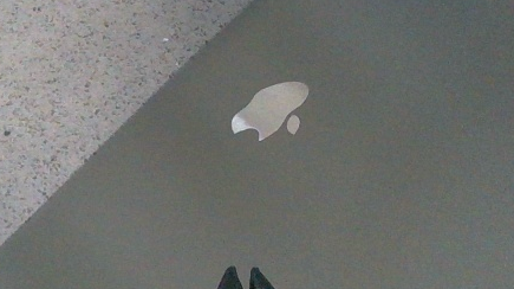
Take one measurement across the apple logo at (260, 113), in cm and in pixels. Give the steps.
Physical span ≈ 3.7 cm
Edges: (232, 120), (301, 105)
Span in the image = √((301 - 232)² + (120 - 105)²) = 71 px
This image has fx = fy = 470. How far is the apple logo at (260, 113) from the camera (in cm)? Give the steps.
Distance = focal length × physical span / span in the image = 470 × 3.7 / 71 = 24.5 cm
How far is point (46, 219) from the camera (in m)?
0.258
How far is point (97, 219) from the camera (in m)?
0.251
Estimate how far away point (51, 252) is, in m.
0.250
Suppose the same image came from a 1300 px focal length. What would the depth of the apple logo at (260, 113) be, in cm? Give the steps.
Distance = focal length × physical span / span in the image = 1300 × 3.7 / 71 = 67.7 cm
